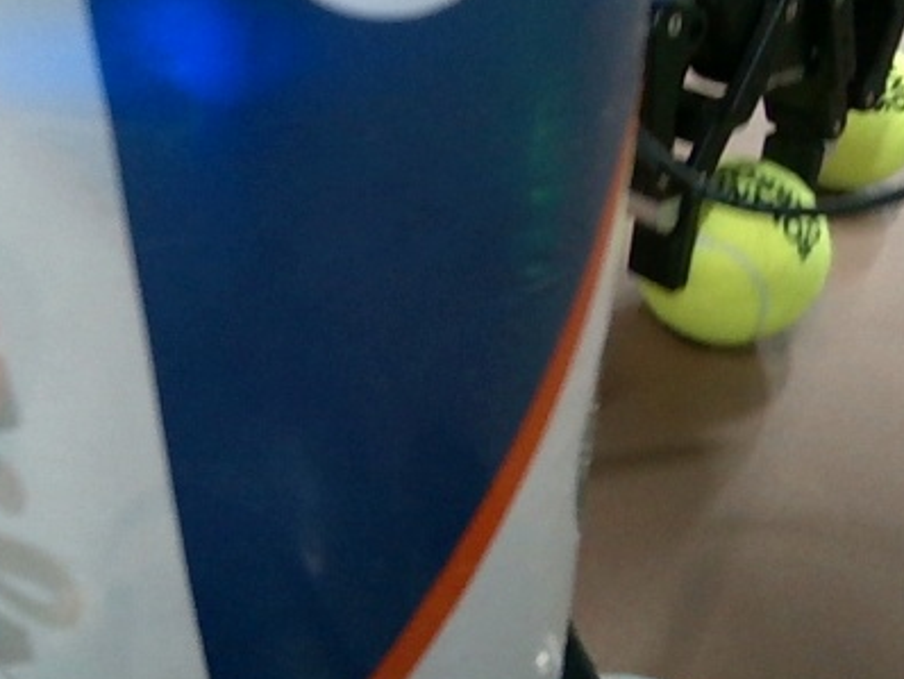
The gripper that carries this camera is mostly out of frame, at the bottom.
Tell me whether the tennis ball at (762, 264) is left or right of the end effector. right
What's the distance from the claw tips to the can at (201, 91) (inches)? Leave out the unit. 5.2
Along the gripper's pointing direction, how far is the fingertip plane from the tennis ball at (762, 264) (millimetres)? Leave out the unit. 144
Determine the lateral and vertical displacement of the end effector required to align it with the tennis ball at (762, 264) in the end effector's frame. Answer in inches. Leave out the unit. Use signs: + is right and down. [5.7, -2.7]
